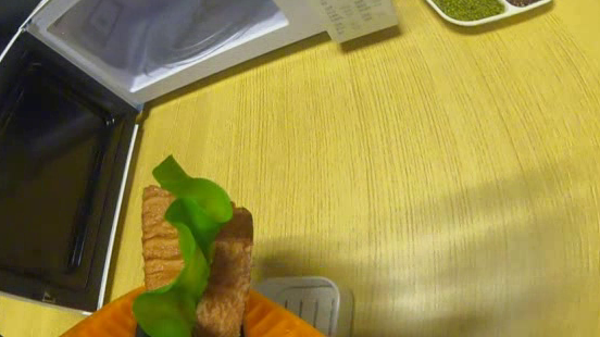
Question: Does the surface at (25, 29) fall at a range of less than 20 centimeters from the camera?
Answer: no

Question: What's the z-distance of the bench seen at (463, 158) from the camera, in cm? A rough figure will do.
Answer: approx. 27 centimeters

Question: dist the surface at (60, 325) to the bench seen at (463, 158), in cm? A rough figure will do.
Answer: approx. 50 centimeters

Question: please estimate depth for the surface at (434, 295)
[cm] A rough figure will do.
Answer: approx. 23 centimeters

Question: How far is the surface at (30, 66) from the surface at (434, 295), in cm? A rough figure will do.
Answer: approx. 49 centimeters

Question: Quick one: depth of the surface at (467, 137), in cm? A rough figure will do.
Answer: approx. 28 centimeters

